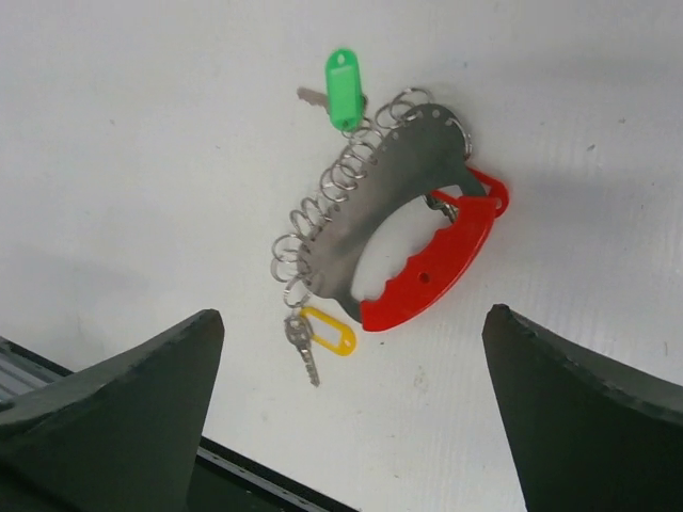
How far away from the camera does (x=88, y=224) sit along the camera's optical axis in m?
0.462

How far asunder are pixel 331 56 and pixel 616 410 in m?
0.263

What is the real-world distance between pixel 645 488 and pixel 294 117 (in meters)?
0.284

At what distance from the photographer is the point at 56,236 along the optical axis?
0.499 meters

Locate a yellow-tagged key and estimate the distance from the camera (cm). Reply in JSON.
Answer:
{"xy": [328, 333], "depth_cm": 32.1}

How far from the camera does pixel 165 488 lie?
0.105 meters

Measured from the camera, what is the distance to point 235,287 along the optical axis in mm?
364

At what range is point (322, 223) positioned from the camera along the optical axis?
30.8 centimetres

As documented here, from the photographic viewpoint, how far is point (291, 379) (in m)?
0.346

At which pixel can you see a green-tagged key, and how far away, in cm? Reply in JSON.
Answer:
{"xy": [342, 75], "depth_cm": 28.1}

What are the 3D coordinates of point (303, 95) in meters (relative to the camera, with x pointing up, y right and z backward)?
(0.104, -0.024, -0.301)

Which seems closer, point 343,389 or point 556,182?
point 556,182

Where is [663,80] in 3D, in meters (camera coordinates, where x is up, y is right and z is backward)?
(0.077, 0.142, -0.197)

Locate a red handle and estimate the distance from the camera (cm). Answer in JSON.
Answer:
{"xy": [435, 261], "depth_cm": 26.3}

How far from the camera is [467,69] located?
0.242 m

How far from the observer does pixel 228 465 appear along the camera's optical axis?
1.328 ft

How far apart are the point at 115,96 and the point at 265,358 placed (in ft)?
0.863

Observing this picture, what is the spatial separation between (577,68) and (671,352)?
5.59 inches

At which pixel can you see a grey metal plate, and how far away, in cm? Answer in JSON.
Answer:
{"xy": [384, 202], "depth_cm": 28.0}

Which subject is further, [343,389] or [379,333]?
[343,389]

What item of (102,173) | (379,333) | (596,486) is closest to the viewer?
(596,486)
